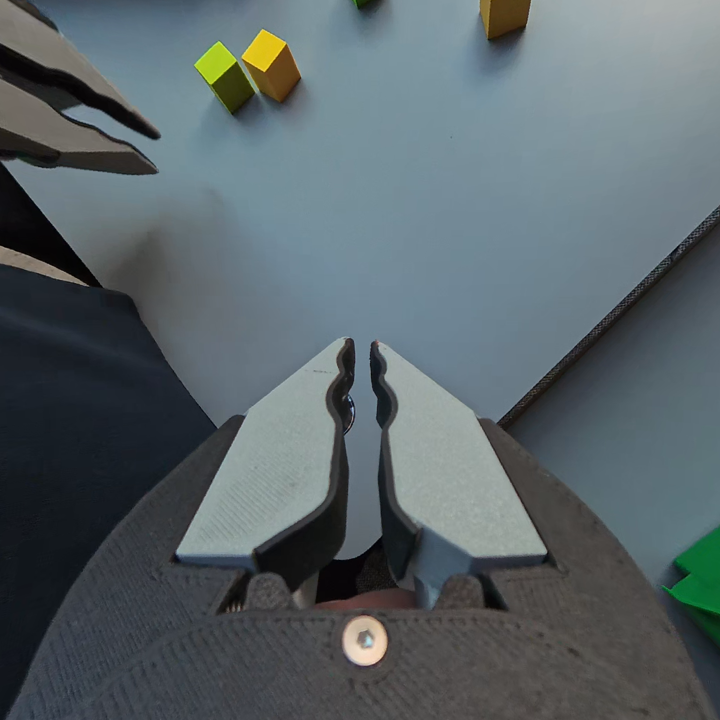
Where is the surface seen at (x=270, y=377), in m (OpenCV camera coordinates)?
(-0.060, 0.013, 0.253)

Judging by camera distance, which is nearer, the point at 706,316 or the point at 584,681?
the point at 584,681

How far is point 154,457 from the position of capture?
199mm

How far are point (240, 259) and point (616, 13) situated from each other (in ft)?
0.924

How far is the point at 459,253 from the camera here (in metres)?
0.238

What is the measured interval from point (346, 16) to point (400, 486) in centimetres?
35.2

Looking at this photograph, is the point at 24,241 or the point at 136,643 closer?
the point at 136,643

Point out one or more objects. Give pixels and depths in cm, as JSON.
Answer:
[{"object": "lime block", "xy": [224, 76], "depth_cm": 28.0}, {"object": "yellow block", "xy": [271, 64], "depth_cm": 27.0}]

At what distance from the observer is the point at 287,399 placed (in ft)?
0.334

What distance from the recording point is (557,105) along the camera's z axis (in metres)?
0.240

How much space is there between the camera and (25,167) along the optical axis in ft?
1.143

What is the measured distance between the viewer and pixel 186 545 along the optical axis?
0.209ft

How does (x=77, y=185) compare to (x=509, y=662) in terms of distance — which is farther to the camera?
(x=77, y=185)

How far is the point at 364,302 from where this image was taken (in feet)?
0.811

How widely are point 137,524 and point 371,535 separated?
0.174 metres

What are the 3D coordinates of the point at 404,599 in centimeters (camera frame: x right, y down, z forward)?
(2.7, 14.7, 22.1)

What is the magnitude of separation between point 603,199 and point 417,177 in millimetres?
111

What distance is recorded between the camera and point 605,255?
0.216 meters
